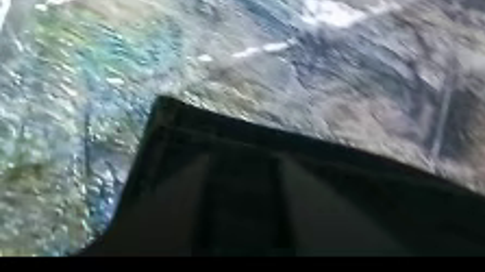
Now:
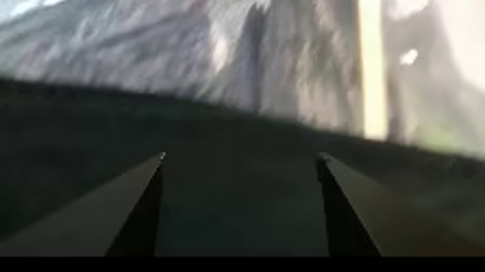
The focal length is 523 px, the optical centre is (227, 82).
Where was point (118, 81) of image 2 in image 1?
[324, 134]
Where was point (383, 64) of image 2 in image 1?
out of view
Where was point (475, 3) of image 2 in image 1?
out of view
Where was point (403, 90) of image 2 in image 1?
out of view
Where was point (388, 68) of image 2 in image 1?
out of view
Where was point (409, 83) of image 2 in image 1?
out of view
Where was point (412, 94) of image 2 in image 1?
out of view
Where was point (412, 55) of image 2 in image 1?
out of view
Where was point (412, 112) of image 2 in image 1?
out of view
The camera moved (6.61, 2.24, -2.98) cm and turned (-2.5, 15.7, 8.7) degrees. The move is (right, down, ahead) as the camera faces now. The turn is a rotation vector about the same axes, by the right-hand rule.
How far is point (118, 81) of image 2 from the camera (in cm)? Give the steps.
Same point in image 1: (324, 134)
Lens distortion: small
With the camera's turn undone = (324, 134) rotated by (2.5, -15.7, -8.7) degrees = (185, 106)
Parallax in x = 185 - 118 = 67 px
Pixels from centre = 185 - 227 = -42 px
Depth = (focal length * move right - pixels from centre * move ahead) / parallax = (523 * 6.61 - (-42) * (-2.98)) / 67 = (3457.03 - 125.16) / 67 = 3331.87 / 67 = 49.7 cm
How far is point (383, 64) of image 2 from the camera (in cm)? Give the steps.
Same point in image 1: out of view, so can't triangulate
Depth ≈ 68.4 cm
